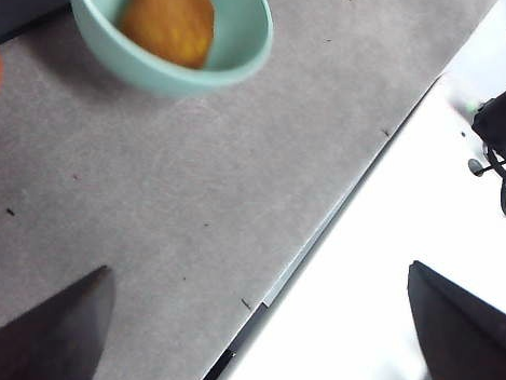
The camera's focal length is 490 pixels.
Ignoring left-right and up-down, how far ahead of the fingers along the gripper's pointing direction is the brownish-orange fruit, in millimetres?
Approx. 227 mm
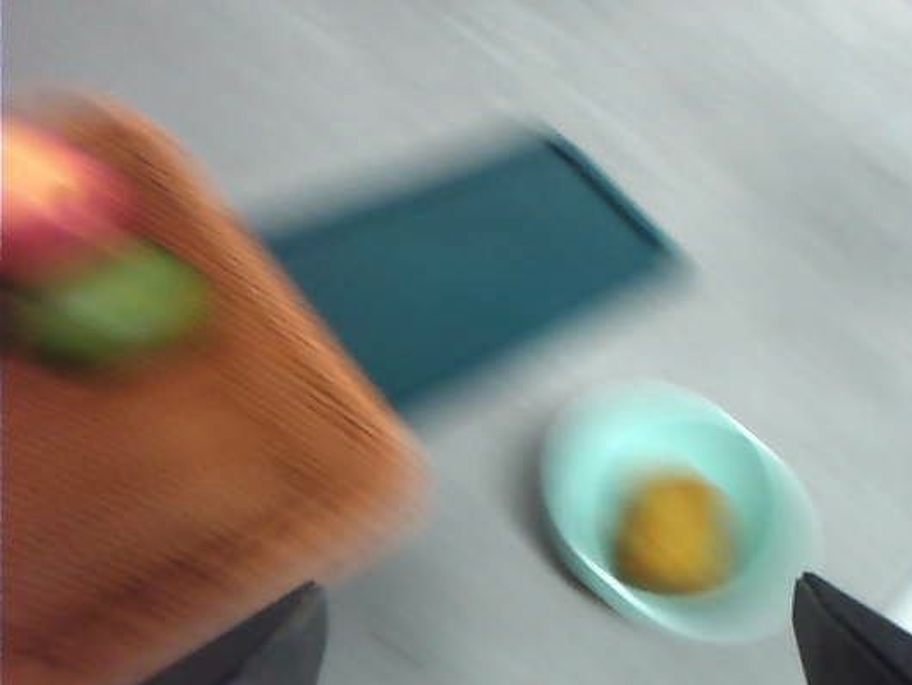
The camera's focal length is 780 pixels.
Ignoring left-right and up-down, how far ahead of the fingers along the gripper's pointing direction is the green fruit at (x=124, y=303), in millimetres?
Approx. 241 mm
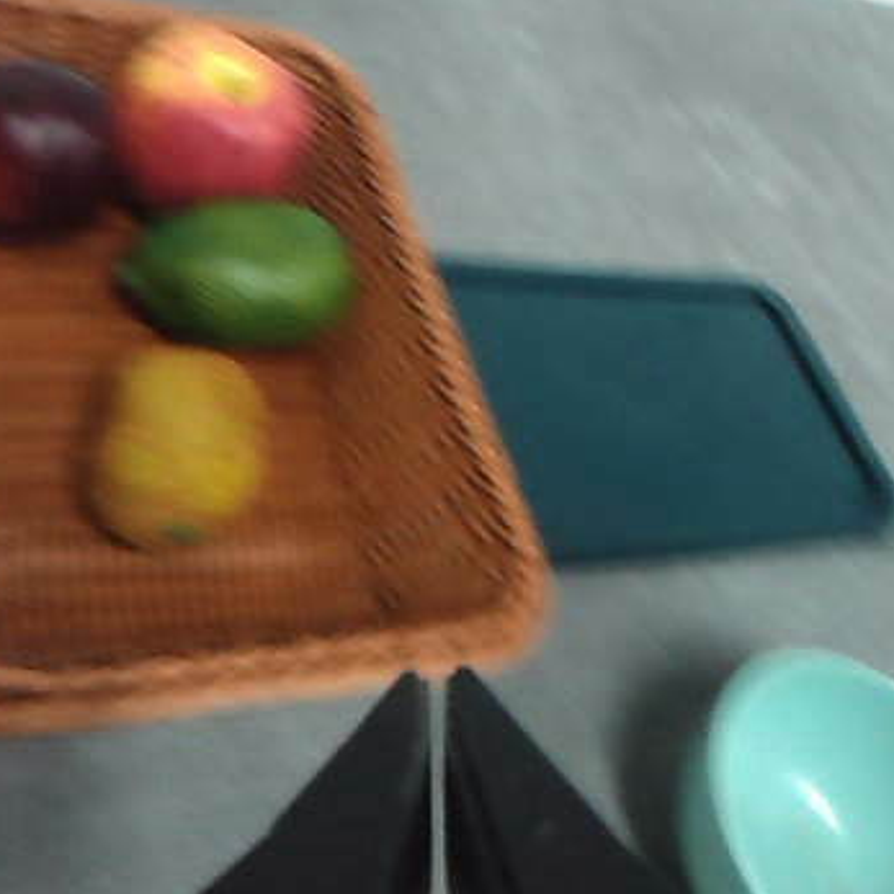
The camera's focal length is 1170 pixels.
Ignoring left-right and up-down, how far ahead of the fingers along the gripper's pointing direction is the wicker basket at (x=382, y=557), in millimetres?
Approx. 263 mm
